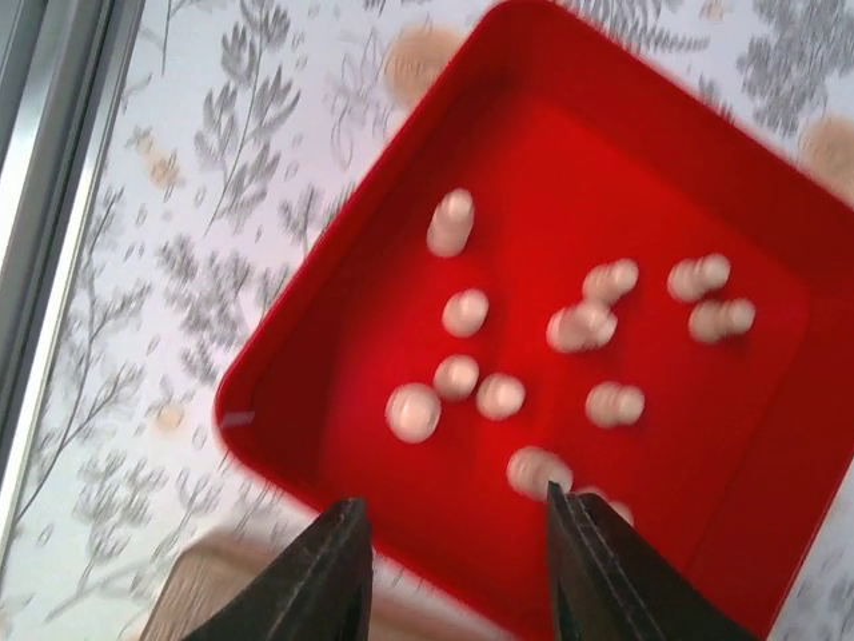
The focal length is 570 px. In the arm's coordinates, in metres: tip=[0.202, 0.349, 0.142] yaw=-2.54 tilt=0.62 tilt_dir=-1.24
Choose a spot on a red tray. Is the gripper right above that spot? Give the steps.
Red tray: at (759, 441)
Where the gripper would land: (414, 464)
Gap right in the image ≈ 0.142 m
Gap up in the image ≈ 0.007 m
Image right, in the arm's axes = (cos(yaw), sin(yaw)) = (cos(-2.54), sin(-2.54)) = (-0.824, -0.566)
Image up, in the arm's axes = (-sin(yaw), cos(yaw)) = (0.566, -0.824)
Move = gap right × image right + gap up × image up = 0.142 × (-0.824, -0.566) + 0.007 × (0.566, -0.824) = (-0.113, -0.086) m
Goal = tip + move = (0.202, 0.349) + (-0.113, -0.086) = (0.089, 0.263) m
Distance to move = √((-0.113)² + (-0.086)²) = 0.142 m
Lined up (within 0.02 m)? 0.142 ≥ 0.02, so no
